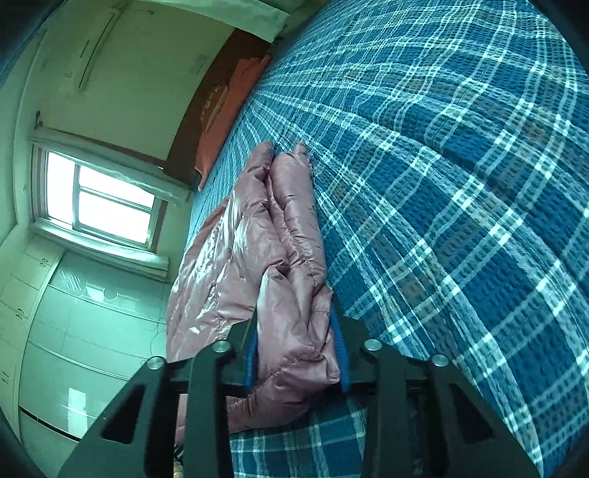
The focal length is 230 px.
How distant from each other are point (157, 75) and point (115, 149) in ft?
2.521

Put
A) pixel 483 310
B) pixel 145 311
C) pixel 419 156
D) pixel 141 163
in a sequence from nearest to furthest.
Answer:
pixel 483 310 < pixel 419 156 < pixel 141 163 < pixel 145 311

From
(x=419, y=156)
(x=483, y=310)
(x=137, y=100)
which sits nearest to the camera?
(x=483, y=310)

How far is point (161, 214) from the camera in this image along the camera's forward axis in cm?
198.8

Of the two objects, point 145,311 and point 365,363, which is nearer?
point 365,363

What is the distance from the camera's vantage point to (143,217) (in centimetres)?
205.5

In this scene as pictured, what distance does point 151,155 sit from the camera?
1616 mm

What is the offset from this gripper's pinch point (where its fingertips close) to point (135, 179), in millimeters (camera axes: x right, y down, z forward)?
(-1375, -605, 1380)

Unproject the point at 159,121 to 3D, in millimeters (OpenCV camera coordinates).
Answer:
(-1164, -1068, 1451)

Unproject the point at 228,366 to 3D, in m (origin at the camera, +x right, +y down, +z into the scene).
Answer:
(-0.025, 0.044, 0.073)

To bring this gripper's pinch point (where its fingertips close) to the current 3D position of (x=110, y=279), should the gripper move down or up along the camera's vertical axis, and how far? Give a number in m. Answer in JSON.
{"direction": "down", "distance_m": 0.347}

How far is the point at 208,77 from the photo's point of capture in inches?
50.73

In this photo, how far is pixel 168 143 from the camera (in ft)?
5.256

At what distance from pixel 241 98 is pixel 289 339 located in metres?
1.396

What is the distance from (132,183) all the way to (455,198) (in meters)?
2.150

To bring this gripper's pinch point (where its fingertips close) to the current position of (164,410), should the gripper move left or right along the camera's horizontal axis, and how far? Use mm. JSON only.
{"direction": "left", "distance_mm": 45}

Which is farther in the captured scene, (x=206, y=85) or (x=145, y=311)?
(x=145, y=311)

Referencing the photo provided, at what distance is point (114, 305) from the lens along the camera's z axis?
5.740 feet

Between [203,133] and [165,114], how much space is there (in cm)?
58.3

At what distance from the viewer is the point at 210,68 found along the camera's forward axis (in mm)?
1249

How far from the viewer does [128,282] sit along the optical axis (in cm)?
206.2

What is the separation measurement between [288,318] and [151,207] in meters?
2.459

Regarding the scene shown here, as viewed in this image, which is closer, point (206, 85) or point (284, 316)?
point (284, 316)

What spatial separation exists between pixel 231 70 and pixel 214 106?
1.483ft

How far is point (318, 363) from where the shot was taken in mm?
86

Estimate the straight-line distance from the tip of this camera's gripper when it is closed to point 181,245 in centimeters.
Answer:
247.5

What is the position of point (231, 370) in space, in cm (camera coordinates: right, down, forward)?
(-2.4, 4.5, 7.1)
